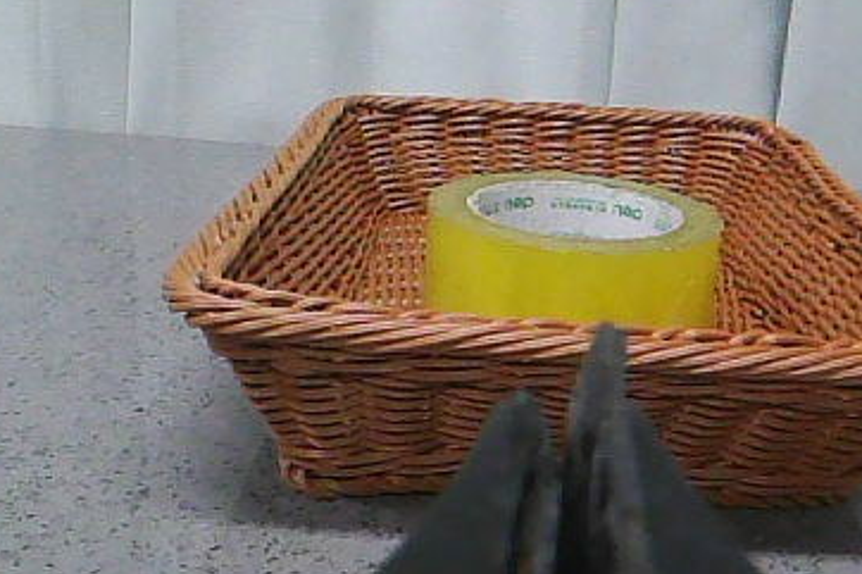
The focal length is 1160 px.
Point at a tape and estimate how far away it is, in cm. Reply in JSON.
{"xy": [532, 244], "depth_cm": 38.7}
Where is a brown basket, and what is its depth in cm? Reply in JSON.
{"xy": [844, 344], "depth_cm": 31.9}
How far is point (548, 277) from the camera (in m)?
0.385
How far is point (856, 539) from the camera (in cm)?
34.9
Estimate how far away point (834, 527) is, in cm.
35.4
